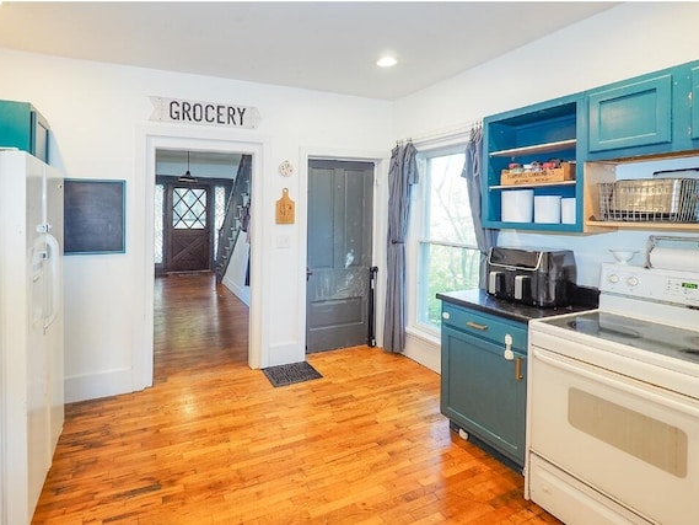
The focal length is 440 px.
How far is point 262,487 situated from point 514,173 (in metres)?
2.40

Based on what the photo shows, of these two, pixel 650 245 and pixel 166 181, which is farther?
pixel 166 181

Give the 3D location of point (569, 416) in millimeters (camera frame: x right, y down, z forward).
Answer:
(1017, 710, 2045)

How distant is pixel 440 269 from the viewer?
13.8 feet

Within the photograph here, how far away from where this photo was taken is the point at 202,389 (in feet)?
11.9

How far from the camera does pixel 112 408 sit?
129 inches

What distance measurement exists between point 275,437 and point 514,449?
4.80 feet

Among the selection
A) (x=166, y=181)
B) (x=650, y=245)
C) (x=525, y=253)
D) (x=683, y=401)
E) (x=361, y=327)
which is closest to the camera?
(x=683, y=401)

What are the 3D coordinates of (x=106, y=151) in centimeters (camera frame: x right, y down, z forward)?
(-188, -85, 340)

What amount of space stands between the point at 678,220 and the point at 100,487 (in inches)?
125

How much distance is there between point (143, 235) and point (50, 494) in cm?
193

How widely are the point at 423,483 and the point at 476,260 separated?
193 cm

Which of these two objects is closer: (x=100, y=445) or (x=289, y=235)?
(x=100, y=445)

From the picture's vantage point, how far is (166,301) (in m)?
7.13

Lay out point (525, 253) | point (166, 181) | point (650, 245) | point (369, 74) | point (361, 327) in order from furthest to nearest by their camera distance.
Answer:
point (166, 181) > point (361, 327) > point (369, 74) > point (525, 253) > point (650, 245)

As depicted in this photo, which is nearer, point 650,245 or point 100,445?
point 650,245

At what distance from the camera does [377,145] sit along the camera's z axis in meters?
4.48

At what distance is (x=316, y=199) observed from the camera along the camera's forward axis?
14.5 ft

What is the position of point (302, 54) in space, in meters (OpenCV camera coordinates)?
(-0.34, -1.52, 3.22)

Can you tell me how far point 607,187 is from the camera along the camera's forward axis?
7.77ft

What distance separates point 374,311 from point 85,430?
2.79 metres

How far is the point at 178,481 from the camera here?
2395mm

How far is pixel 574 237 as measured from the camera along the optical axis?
110 inches
